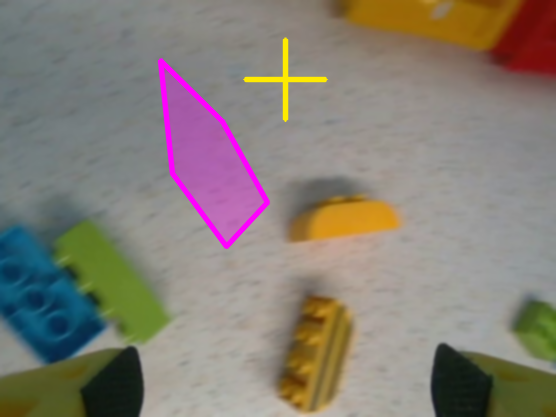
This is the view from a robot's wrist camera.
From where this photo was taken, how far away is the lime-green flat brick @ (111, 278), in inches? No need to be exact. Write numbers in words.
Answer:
Eight inches.
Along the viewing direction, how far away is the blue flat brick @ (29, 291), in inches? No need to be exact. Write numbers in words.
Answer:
Eight inches.
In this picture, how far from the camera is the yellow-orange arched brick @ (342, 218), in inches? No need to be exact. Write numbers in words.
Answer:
Ten inches.
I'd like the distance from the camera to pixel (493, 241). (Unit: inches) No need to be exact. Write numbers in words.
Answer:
Fourteen inches.
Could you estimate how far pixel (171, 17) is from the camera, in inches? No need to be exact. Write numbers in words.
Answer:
Eleven inches.
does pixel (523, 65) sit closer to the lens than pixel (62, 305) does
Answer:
No.
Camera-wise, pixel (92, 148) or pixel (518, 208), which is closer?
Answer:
Pixel (92, 148).
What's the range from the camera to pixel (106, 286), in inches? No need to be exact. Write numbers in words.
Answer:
Eight inches.
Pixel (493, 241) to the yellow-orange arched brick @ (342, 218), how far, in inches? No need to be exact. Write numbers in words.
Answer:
Six inches.
